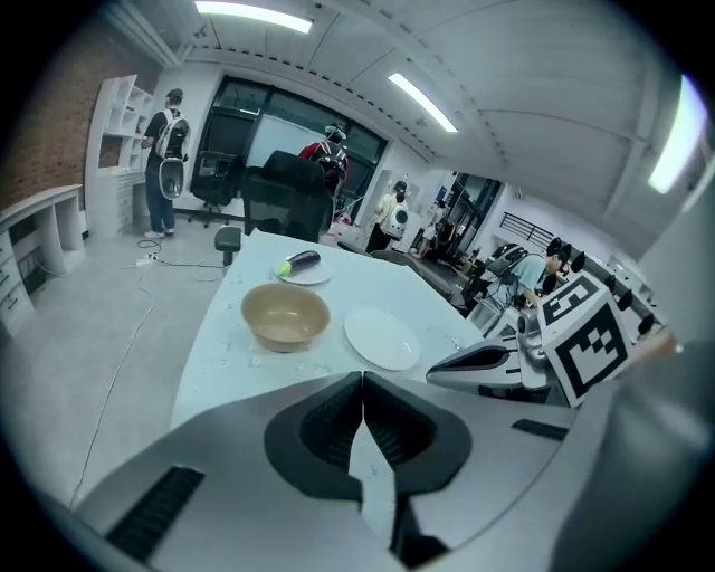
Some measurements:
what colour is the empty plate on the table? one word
white
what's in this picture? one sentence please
a fisheye view over a gripper's jaws shows a pale table with a bowl and two plates, one holding a toy-like eggplant, in a busy room with several people wearing backpacks.
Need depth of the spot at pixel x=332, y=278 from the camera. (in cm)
Close to 43.4 cm.
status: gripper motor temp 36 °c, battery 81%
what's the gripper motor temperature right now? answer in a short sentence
the gripper motor is at 36 °c.
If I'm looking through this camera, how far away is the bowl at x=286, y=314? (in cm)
Roughly 24.9 cm.
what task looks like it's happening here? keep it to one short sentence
it looks like grippers are being used to handle the tableware and eggplant on the table.
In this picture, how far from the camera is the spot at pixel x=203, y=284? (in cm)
Close to 112.3 cm.
